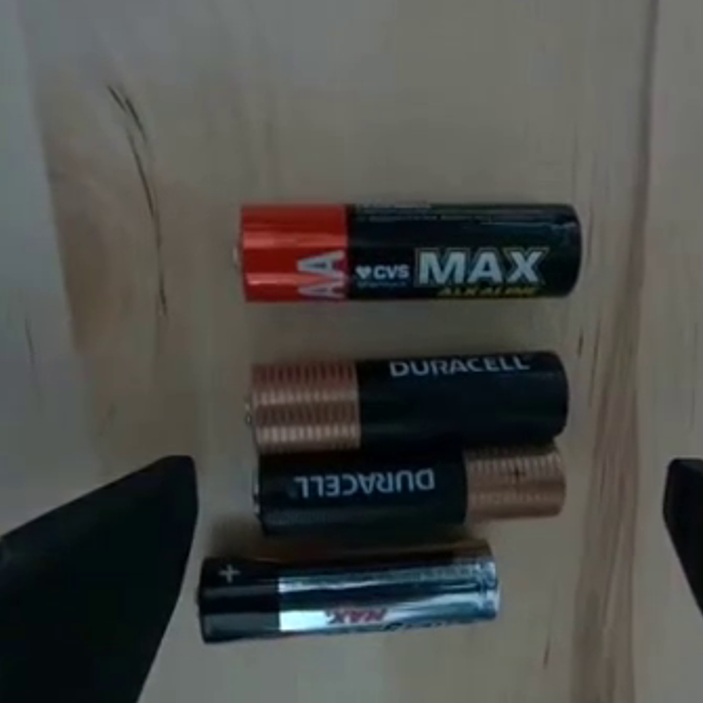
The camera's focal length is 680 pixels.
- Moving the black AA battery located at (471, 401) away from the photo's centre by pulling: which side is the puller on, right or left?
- right
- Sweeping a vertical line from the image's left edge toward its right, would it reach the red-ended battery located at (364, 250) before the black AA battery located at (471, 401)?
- yes
